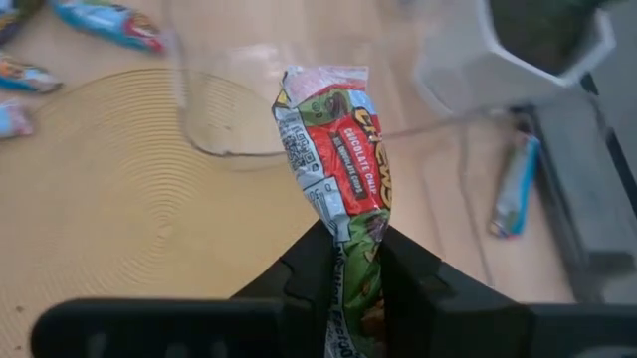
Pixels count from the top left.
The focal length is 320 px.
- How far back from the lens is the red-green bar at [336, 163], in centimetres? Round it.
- Approximately 9 centimetres.
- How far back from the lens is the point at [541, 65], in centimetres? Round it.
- Approximately 28 centimetres.
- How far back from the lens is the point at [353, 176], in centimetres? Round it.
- Approximately 9 centimetres.
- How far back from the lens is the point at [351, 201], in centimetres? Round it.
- Approximately 8 centimetres.
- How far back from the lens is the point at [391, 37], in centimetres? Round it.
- Approximately 41 centimetres.
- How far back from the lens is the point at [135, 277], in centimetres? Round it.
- Approximately 31 centimetres.
